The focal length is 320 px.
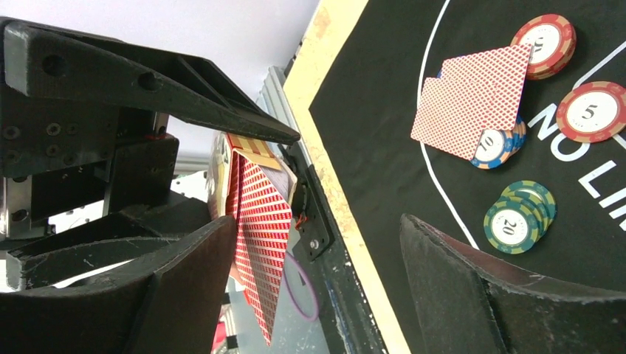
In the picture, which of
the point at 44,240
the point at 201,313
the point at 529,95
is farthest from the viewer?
the point at 529,95

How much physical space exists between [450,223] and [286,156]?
1.066ft

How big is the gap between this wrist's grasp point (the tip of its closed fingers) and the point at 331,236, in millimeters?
312

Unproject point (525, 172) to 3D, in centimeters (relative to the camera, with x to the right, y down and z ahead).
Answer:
(15.9, -0.7, 24.5)

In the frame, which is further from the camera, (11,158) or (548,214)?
(548,214)

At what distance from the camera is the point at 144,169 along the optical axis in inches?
7.62

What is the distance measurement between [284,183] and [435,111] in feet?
0.762

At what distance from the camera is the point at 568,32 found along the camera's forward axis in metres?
0.209

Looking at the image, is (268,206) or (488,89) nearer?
(268,206)

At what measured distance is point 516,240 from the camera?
23.6cm

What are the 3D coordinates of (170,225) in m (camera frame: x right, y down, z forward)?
(-0.086, 0.025, 0.184)

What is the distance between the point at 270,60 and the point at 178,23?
18.0cm

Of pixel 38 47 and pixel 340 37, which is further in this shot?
pixel 340 37

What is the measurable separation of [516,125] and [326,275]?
0.316 m

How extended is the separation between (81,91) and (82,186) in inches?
2.83

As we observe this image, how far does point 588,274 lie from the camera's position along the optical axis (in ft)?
0.687

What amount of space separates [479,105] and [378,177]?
14.8 centimetres

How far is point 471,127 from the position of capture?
269 millimetres

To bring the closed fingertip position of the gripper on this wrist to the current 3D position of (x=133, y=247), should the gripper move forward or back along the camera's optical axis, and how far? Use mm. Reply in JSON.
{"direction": "forward", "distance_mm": 21}

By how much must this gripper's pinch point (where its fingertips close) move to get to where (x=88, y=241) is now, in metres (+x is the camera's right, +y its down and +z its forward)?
(-0.112, 0.003, 0.008)

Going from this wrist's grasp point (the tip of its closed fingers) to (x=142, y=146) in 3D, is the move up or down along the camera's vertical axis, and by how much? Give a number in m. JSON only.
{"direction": "up", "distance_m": 0.047}

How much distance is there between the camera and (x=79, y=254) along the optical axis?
15.3 centimetres

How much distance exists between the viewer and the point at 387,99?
14.75 inches

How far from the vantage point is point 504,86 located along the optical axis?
0.797 ft

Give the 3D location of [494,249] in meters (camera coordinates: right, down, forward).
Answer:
(0.145, 0.056, 0.263)

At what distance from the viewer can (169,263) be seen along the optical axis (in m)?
0.087

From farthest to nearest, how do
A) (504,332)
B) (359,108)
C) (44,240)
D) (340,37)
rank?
(340,37)
(359,108)
(44,240)
(504,332)
